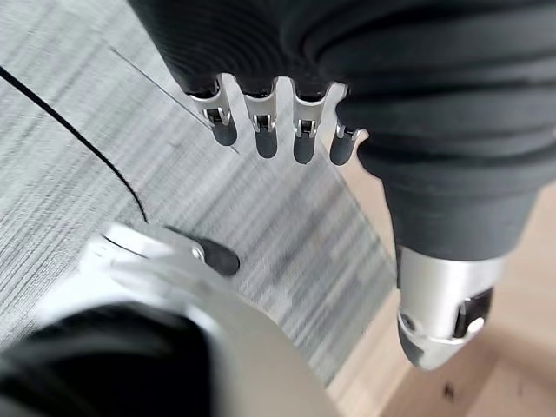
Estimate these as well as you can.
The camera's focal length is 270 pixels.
Question: Need depth of the surface at column 291, row 39 from the camera. (Unit: inches) Leave out the unit.
Answer: 2.4

Question: Quick one: the surface at column 215, row 101 or the surface at column 533, row 23, which is farther out from the camera?
Answer: surface at column 215, row 101

Question: I'm trying to tell which is farther from the camera, the surface at column 418, row 346 or the surface at column 98, row 122.
Answer: surface at column 98, row 122

Question: 4 in: is the surface at column 470, row 331 farther than that from the camera? Answer yes or no.
Answer: No.

Question: I'm wondering how far the surface at column 215, row 101 is from the surface at column 248, row 42. (Unit: inches) Leave out the unit.
Answer: 2.9

Question: What depth does the camera see the surface at column 248, row 42 at in inches? Leave out the unit.
Answer: 2.7

